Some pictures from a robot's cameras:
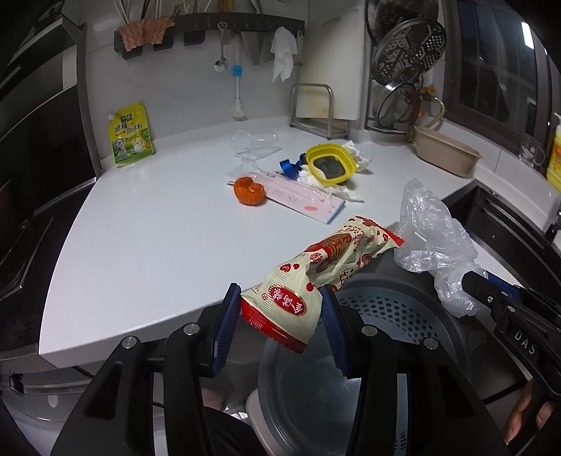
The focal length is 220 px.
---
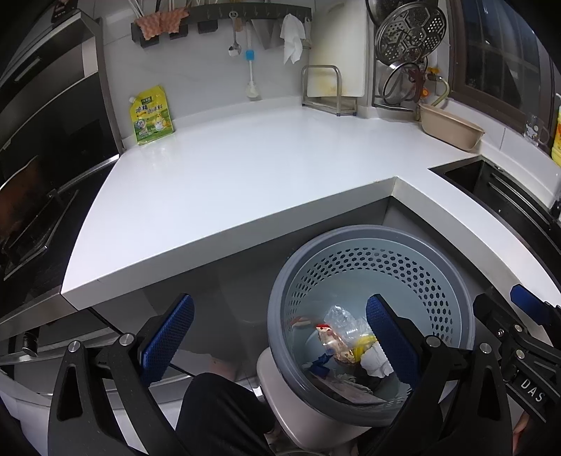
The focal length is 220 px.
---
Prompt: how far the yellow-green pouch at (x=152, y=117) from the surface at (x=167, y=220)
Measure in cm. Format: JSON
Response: {"answer_cm": 51.9}

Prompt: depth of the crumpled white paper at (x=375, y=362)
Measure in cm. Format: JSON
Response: {"answer_cm": 30.9}

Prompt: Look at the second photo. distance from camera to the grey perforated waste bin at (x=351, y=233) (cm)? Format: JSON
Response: {"answer_cm": 29.8}

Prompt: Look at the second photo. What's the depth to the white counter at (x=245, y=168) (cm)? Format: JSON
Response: {"answer_cm": 31.1}

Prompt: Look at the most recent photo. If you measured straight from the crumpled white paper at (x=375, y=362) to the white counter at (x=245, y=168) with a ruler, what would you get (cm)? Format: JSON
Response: {"answer_cm": 39.7}

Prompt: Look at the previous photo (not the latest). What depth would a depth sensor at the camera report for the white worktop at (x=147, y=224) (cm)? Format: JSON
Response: {"answer_cm": 25.7}

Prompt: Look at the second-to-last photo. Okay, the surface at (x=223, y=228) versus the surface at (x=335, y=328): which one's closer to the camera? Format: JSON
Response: {"answer": "surface at (x=335, y=328)"}

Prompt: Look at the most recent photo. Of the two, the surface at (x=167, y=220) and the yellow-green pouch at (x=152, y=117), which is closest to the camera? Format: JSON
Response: {"answer": "surface at (x=167, y=220)"}

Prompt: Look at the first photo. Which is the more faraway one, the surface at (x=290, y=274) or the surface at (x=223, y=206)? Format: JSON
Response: {"answer": "surface at (x=223, y=206)"}

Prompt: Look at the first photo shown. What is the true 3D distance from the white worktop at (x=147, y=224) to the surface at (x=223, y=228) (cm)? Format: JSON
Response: {"answer_cm": 11.7}

